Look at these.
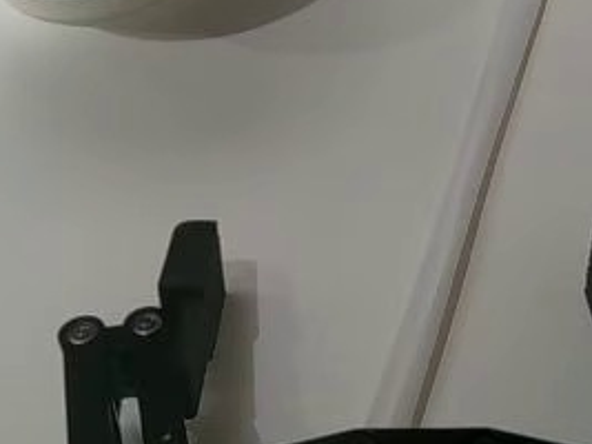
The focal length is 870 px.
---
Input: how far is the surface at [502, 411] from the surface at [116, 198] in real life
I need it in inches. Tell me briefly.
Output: Roughly 3.7 inches in a straight line.
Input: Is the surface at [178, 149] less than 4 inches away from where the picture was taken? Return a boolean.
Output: False
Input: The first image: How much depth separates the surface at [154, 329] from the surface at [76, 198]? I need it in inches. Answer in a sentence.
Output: The gap is 1.7 inches.
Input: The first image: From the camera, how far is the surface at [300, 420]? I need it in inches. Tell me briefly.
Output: About 6.7 inches from the camera.
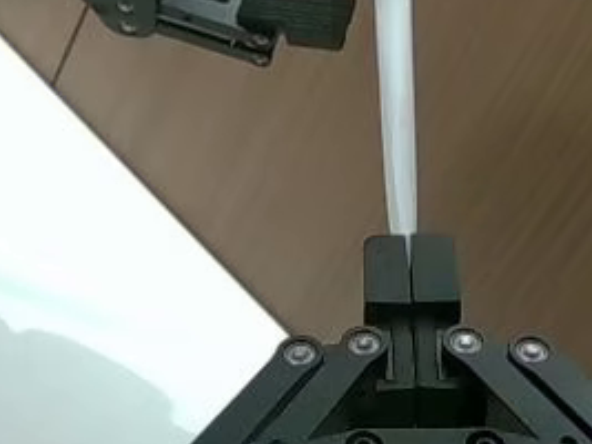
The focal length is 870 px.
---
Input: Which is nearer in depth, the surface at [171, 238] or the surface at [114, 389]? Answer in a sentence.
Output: The nearer one is the surface at [114, 389].
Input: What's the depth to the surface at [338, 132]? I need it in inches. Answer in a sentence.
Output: It's roughly 22.3 inches from the lens.
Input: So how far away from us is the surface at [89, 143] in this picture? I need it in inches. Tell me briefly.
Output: 28.7 inches.
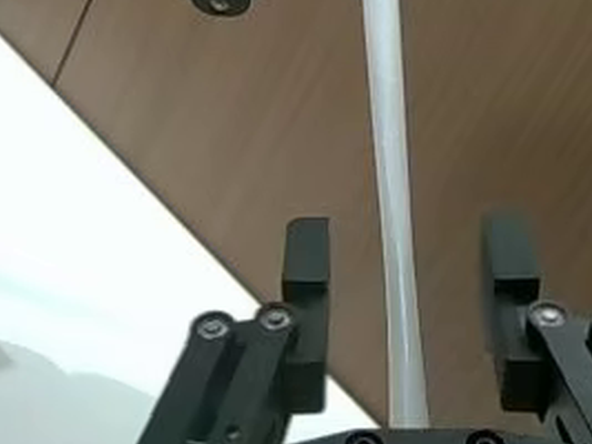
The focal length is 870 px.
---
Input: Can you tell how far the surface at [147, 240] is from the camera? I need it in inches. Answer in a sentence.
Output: That's 25.6 inches.
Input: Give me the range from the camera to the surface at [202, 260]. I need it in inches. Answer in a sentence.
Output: The depth is 26.0 inches.
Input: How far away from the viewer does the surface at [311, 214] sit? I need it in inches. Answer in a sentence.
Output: I'd say 23.0 inches.
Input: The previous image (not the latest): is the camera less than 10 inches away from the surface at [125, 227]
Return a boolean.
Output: False
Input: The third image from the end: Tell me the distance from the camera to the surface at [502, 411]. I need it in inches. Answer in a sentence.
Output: The depth is 6.5 inches.
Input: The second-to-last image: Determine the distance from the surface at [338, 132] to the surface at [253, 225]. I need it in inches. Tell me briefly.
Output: Around 3.8 inches.
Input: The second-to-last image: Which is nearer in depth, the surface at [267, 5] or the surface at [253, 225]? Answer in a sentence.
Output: I'd say the surface at [267, 5].
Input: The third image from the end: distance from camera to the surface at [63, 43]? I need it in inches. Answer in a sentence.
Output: I'd estimate 8.9 inches.
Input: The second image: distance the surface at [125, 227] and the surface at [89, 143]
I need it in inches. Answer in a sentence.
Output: My estimate is 4.7 inches.
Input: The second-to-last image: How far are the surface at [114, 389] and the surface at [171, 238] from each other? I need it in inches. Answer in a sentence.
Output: I get 6.9 inches.
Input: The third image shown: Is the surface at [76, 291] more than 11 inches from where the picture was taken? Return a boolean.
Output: True
